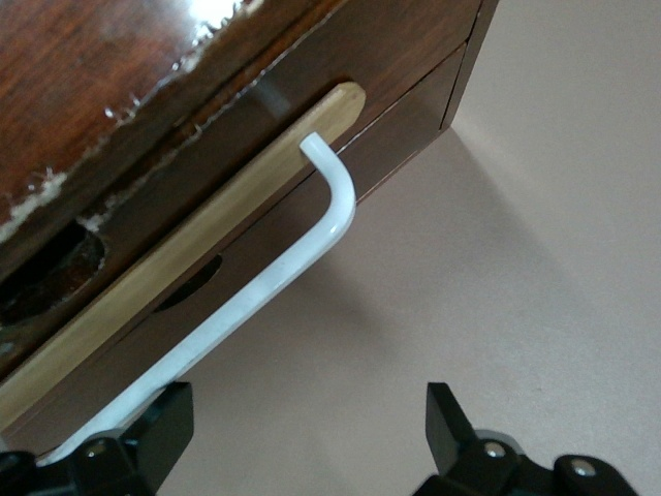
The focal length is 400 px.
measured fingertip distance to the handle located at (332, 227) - 3 inches
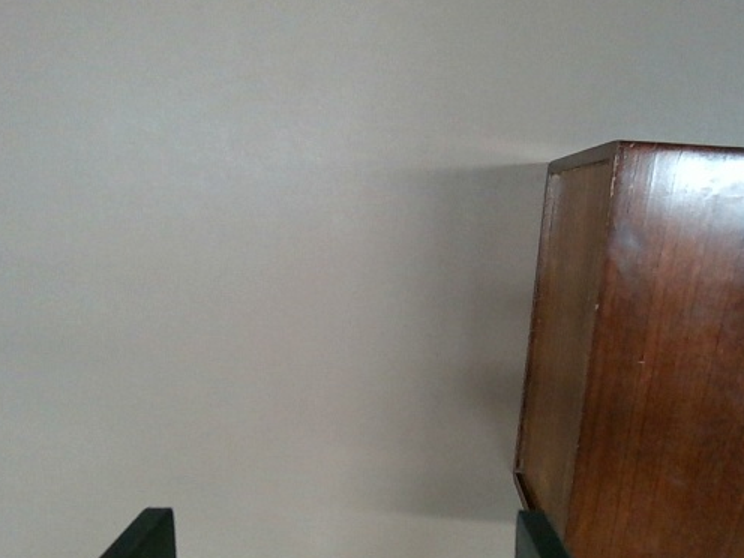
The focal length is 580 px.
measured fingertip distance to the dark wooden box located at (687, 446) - 14 inches
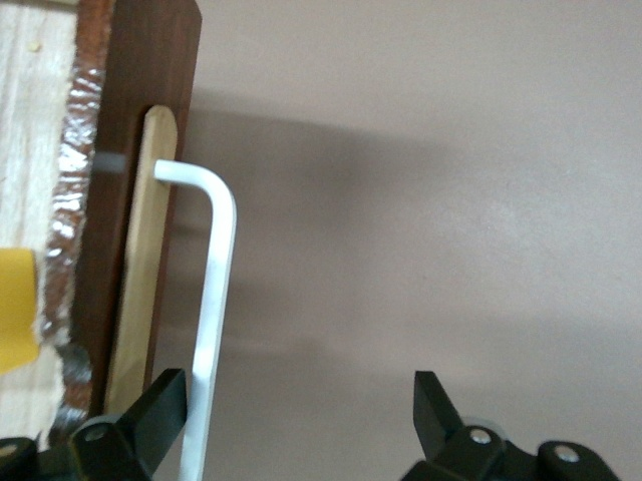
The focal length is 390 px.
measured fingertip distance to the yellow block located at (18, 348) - 5 inches
